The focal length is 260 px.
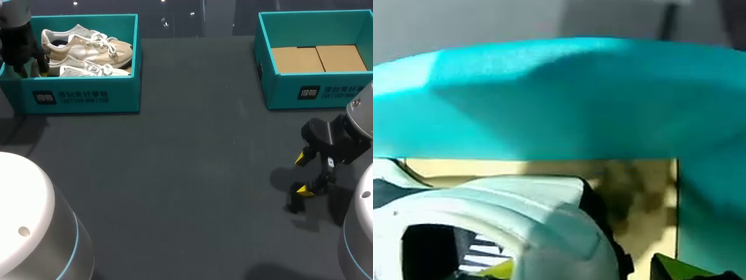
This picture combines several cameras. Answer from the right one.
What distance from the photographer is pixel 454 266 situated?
0.433 feet

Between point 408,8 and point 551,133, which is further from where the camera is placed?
point 408,8

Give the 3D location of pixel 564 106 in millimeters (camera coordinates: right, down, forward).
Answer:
(1, -8, 66)

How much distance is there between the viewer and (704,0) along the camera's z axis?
187 mm

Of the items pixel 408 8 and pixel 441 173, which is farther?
pixel 408 8

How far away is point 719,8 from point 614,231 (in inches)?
8.46

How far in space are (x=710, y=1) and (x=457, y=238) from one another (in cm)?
27.0

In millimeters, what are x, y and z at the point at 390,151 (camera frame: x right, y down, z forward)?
(-113, 5, 147)

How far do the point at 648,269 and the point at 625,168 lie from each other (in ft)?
0.254

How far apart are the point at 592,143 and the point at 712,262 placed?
9.0 cm

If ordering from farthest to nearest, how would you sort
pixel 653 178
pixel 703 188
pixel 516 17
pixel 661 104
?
1. pixel 516 17
2. pixel 653 178
3. pixel 703 188
4. pixel 661 104

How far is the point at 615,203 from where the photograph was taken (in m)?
0.173

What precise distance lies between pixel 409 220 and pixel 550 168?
0.348 feet

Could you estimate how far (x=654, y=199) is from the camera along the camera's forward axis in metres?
0.171

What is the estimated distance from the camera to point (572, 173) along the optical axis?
0.178 metres

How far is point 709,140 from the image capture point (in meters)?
0.105

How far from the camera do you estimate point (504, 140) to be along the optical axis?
11.1 centimetres

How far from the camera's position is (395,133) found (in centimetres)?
9.5

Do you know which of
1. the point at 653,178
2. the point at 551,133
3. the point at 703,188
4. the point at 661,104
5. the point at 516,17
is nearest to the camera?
the point at 661,104

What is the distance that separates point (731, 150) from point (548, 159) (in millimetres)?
115

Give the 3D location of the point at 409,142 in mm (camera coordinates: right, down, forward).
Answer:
(-75, 0, 116)

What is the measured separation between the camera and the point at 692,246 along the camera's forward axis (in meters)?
0.140

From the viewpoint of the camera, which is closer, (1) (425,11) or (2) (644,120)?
(2) (644,120)
